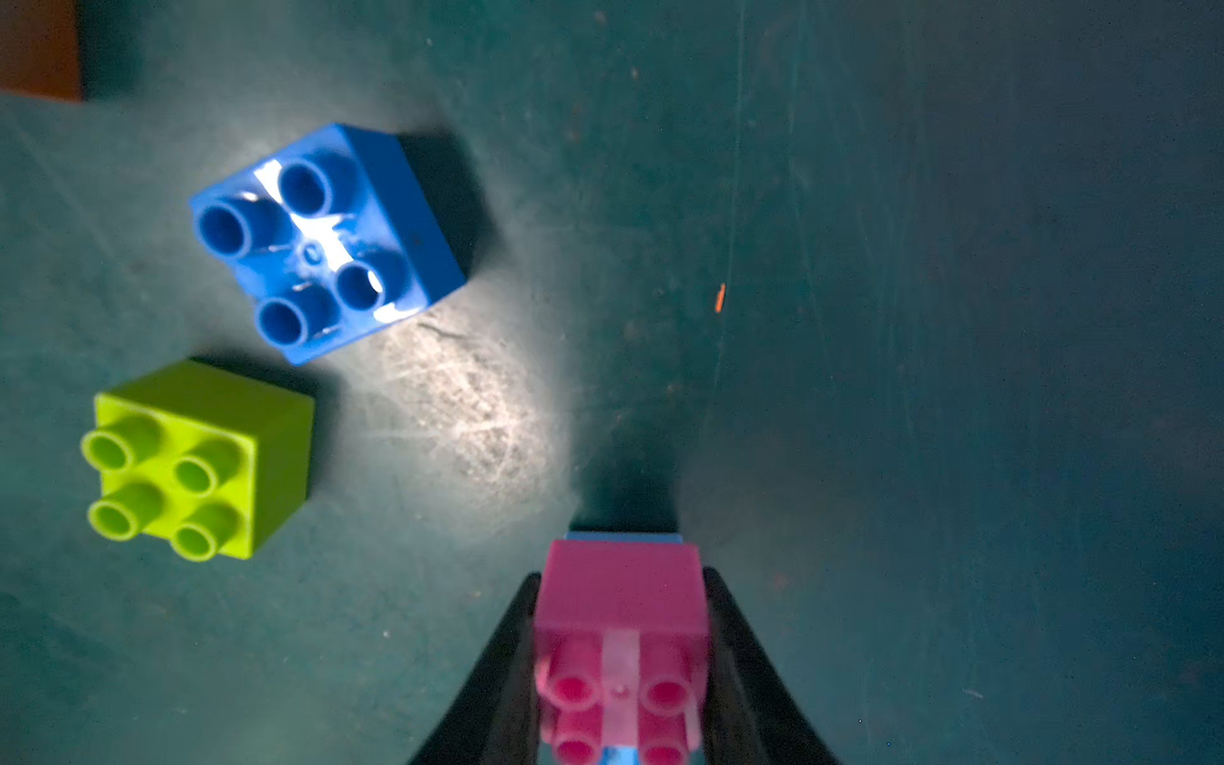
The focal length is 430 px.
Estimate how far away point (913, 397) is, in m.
0.106
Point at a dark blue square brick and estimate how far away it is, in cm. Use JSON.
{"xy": [320, 227], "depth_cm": 7.6}
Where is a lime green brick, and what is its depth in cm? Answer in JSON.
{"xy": [197, 444], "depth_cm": 8.8}
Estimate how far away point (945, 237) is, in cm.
9.4
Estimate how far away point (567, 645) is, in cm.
7.5
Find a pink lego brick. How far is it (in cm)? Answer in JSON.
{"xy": [622, 617], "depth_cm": 7.5}
